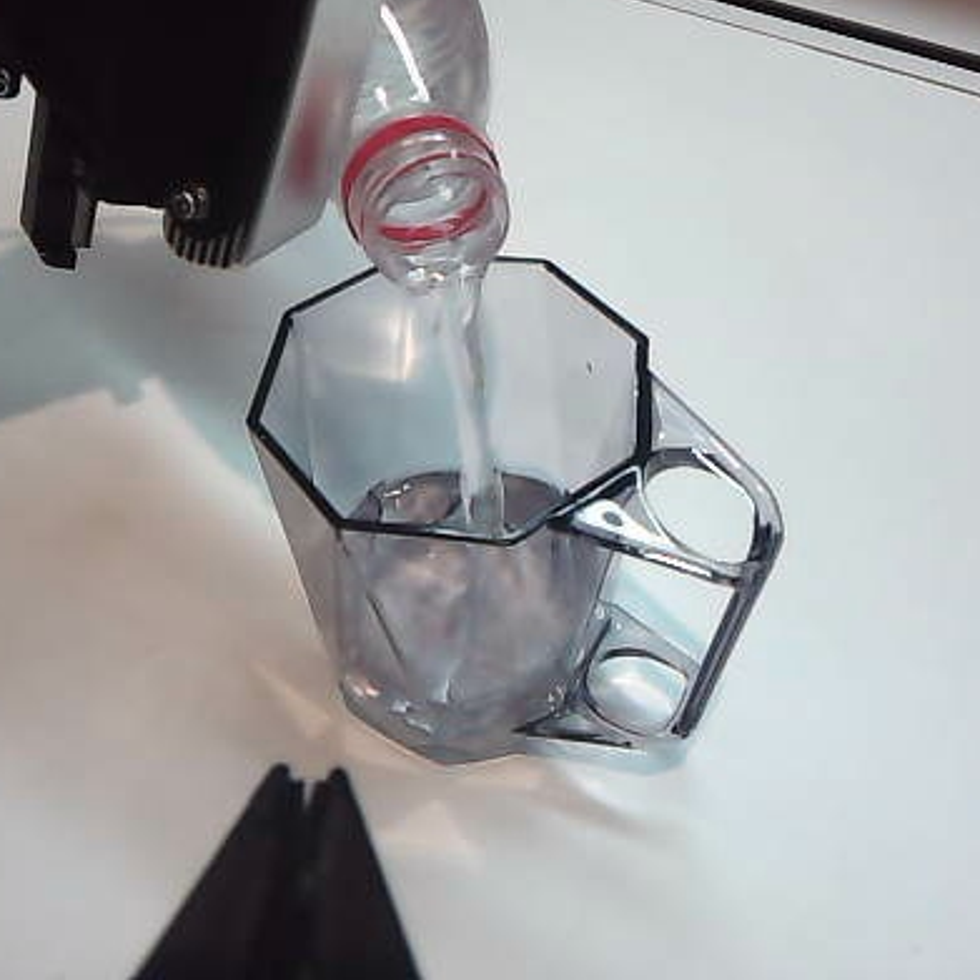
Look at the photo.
The bottle sits fifteen centimetres from the gripper's fingertips.
Straight-line range from the fingertips to the mug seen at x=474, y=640: fourteen centimetres.
